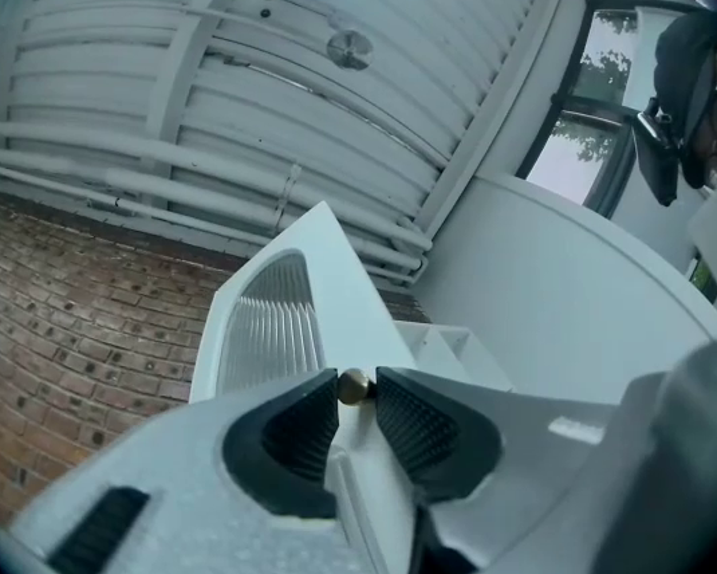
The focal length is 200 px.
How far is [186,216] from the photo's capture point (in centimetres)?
73.7

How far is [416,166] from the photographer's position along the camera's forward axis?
132.1 cm

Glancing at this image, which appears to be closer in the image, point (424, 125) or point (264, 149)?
point (264, 149)

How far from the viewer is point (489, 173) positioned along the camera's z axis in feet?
3.828

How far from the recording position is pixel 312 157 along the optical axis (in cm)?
108.3

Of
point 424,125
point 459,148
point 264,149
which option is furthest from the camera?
point 459,148

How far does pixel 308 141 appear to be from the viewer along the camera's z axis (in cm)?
101.2

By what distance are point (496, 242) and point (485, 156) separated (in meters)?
0.678

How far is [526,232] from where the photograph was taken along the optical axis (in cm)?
95.1

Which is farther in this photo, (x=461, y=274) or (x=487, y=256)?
(x=461, y=274)

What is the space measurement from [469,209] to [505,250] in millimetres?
424

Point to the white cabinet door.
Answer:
(263, 322)

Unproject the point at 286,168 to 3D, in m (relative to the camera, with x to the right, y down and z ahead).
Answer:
(-0.440, -0.726, 1.072)

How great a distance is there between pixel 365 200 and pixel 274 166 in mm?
662

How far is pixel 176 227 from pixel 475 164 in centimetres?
192.9

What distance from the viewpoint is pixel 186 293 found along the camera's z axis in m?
0.644

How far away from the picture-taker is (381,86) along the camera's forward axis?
2.922ft

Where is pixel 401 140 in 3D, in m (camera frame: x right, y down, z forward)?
(0.305, -1.000, 1.174)
